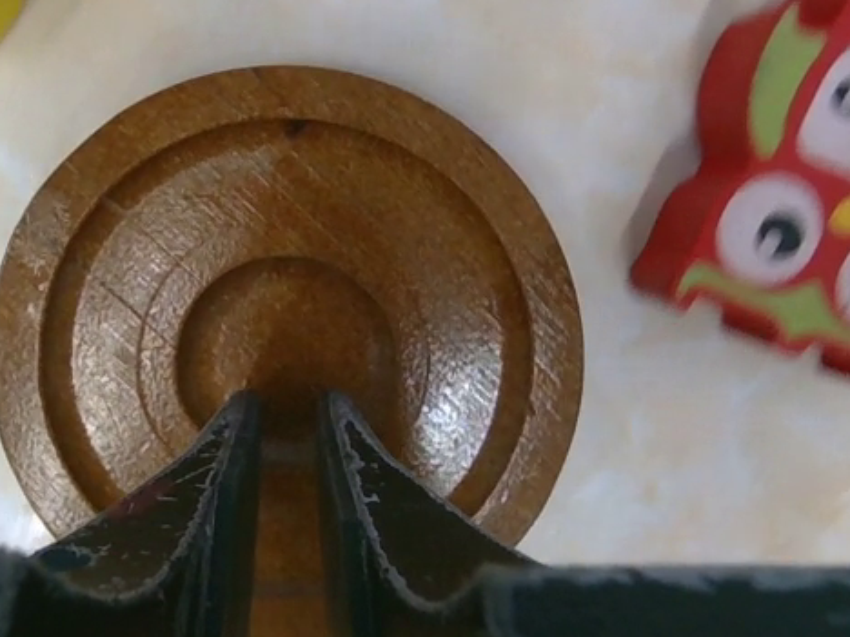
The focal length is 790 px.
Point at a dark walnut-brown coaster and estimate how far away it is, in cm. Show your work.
Position in the image: (284, 240)
Edges: (31, 205), (552, 486)
Size in pixels = sqrt((552 - 31)^2 + (486 - 205)^2) = 592 px
Physical size ≈ 10.9 cm
Depth = focal length * physical size / size in pixels = 790 * 10.9 / 592 = 14.5 cm
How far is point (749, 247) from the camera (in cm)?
13.2
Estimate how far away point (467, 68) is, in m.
0.15
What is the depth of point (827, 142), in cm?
13.0
